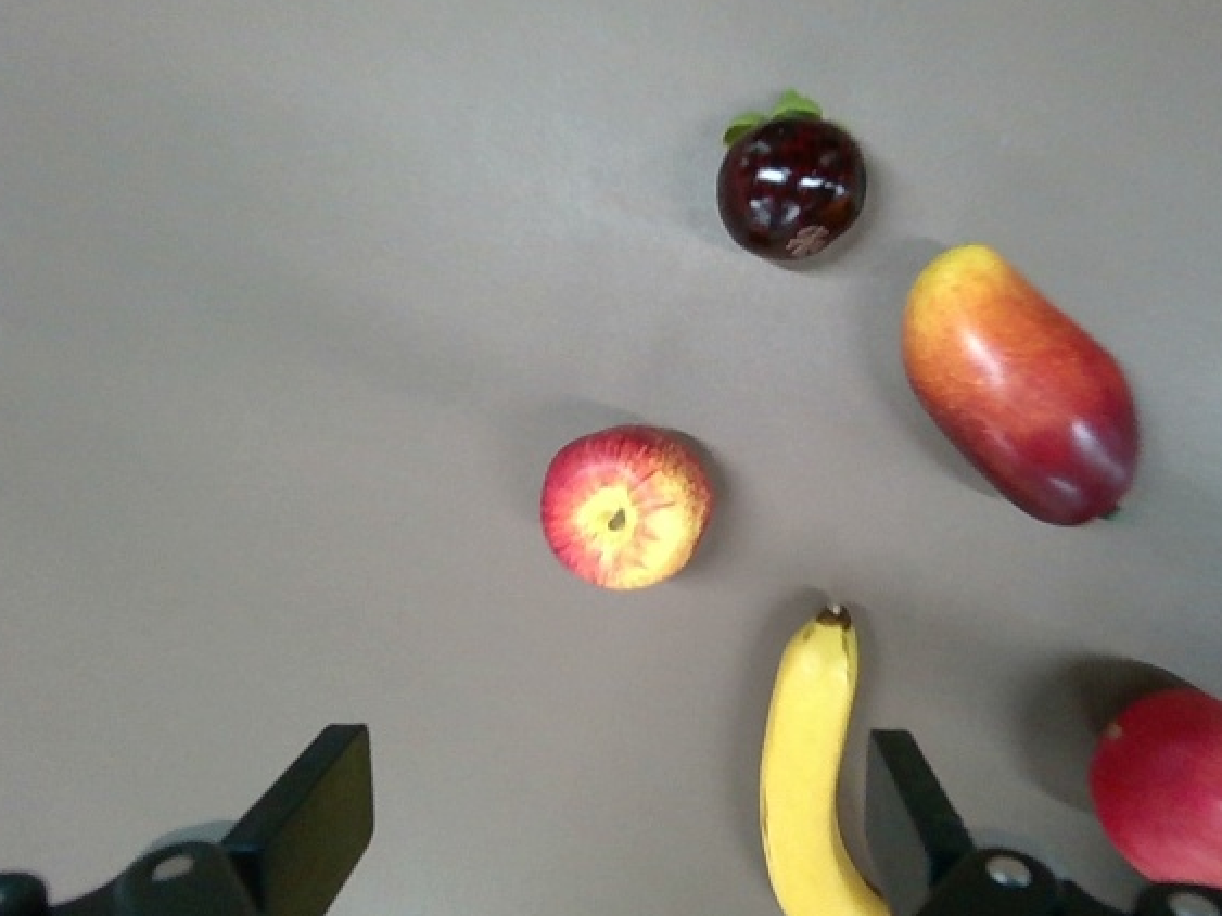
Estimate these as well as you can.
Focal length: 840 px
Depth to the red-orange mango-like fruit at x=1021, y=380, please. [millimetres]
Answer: It's about 316 millimetres away.
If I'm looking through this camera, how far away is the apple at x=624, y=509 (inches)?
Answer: About 13.9 inches.
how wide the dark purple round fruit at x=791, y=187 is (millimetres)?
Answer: Approximately 60 millimetres.
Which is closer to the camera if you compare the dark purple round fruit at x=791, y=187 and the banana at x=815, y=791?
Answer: The dark purple round fruit, by the look of it.
